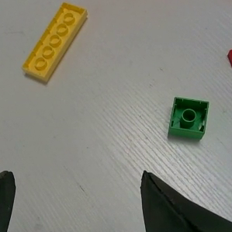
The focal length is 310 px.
For this image, determine the depth of the green brick at (188, 118). (in mm)
Answer:
291 mm
What's the distance from my viewpoint to the yellow plate at (55, 41) (mm)?
Answer:
346 mm
How long is the yellow plate at (55, 41) (mm)?
Answer:
100 mm
